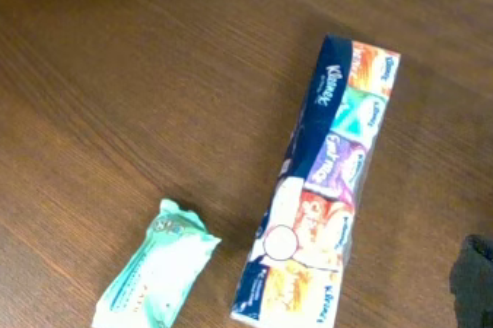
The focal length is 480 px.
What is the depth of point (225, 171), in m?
0.46
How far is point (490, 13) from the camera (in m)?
0.54
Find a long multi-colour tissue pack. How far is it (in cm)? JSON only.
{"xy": [318, 197], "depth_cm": 37.9}
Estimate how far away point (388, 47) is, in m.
0.52
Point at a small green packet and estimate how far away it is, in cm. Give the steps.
Location: (153, 280)
Endpoints: (126, 265), (187, 296)
Apparent span = √((187 - 126)² + (296 - 265)²) = 68 px
Actual span ≈ 5.7 cm
Distance = focal length · actual span / apparent span = 480 · 5.7 / 68 = 40.2 cm
